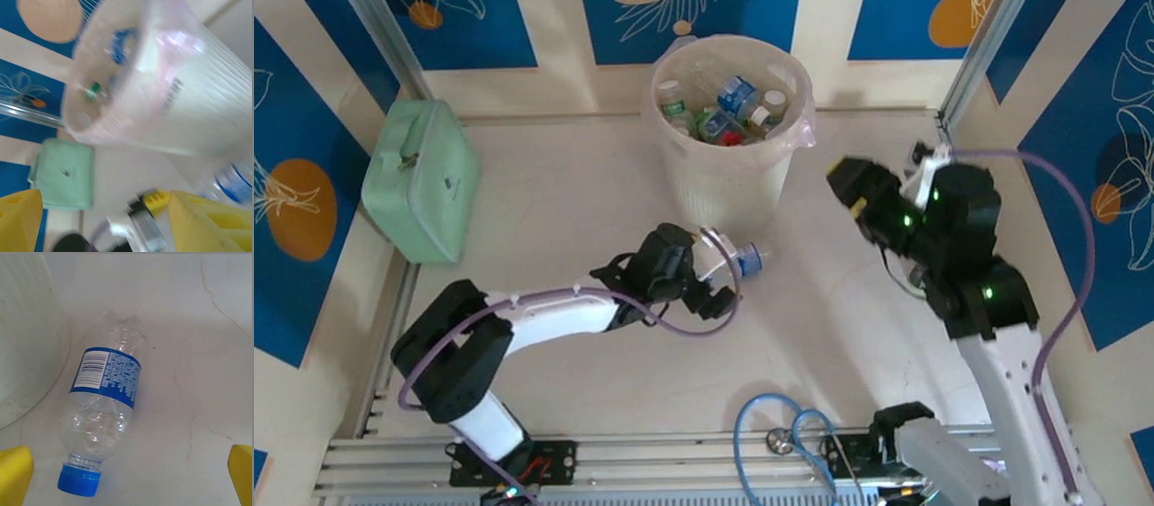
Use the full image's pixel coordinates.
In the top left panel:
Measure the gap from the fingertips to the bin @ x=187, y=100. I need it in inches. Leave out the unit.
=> 8.6
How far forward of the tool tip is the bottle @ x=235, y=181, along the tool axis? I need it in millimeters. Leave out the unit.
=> 186
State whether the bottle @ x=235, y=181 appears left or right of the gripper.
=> right
